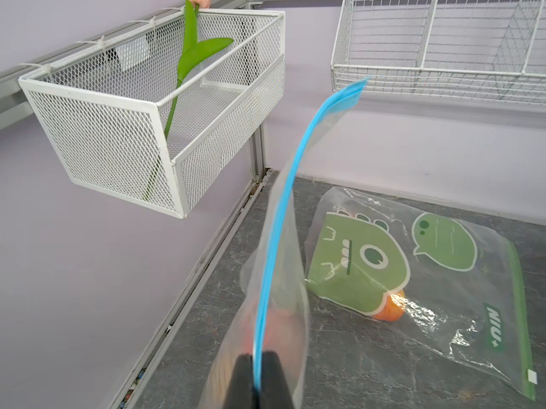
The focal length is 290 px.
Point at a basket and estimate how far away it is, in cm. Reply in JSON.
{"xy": [101, 96], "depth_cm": 20.9}
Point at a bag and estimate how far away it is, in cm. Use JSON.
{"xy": [422, 270], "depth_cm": 45.4}
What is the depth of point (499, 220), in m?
0.57
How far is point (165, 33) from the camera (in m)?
0.37
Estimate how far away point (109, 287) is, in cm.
42.9
